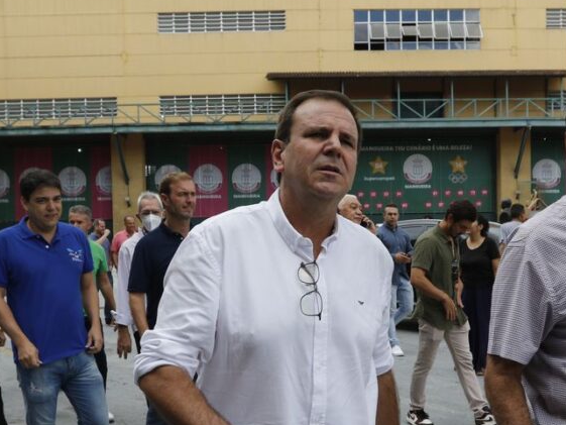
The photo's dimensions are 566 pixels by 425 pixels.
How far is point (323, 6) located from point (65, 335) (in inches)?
1202

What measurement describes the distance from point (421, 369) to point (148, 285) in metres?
2.54

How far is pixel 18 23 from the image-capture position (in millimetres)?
34200

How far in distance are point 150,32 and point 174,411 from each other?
33.6 m

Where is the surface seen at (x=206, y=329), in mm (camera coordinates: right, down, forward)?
(-186, 285, 1883)

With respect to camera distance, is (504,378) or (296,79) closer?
(504,378)

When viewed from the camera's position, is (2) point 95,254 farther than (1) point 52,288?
Yes

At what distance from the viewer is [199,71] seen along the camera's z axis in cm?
3350

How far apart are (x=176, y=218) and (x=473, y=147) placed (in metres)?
29.5

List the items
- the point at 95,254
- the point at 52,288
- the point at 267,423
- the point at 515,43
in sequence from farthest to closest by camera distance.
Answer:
the point at 515,43
the point at 95,254
the point at 52,288
the point at 267,423

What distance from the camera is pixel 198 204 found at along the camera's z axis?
108 feet

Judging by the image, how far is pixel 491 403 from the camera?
228cm

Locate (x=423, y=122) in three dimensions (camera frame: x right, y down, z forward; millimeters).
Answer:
(5677, -3629, 31045)

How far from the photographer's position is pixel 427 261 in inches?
274

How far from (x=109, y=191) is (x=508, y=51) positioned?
60.2ft

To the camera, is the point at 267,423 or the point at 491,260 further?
the point at 491,260

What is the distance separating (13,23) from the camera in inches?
1348

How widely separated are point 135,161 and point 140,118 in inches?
72.2

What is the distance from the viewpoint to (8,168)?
34.6 meters

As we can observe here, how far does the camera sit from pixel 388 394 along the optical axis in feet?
7.74

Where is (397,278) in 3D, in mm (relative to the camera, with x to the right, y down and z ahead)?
(1527, 878, 10243)

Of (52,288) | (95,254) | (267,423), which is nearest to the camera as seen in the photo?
(267,423)

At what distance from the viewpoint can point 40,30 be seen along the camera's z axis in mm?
34148
